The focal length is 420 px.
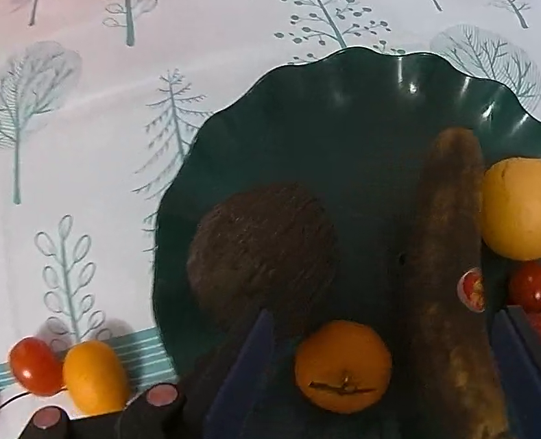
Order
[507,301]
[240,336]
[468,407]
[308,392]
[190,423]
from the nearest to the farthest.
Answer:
[190,423] < [240,336] < [468,407] < [308,392] < [507,301]

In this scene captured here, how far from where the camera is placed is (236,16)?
0.266 m

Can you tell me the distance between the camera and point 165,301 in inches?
6.99

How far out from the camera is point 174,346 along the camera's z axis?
0.172m

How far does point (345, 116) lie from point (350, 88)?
0.053 ft

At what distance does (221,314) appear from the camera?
0.153 metres

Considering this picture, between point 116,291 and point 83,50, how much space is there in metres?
0.169

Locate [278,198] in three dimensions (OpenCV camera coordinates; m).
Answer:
(0.003, -0.008, 0.159)

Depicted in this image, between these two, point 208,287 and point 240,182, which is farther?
point 240,182

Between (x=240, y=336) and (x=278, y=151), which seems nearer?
(x=240, y=336)

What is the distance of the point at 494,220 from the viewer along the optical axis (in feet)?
0.580

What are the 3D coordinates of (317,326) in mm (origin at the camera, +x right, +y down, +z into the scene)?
(19, 45, 172)

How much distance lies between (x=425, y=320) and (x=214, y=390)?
110 mm

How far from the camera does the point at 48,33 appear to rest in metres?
0.268

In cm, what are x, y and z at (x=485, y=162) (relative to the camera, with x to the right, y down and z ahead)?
(12.1, -3.3, 21.5)

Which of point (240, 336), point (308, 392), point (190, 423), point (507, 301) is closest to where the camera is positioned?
point (190, 423)

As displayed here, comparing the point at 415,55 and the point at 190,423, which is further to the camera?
the point at 415,55

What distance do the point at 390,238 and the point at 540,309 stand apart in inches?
3.35

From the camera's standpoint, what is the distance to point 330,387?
0.154m

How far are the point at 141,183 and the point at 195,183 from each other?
0.044m

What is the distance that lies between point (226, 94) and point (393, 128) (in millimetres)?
100

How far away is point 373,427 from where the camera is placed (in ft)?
0.562

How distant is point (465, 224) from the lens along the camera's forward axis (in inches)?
6.63
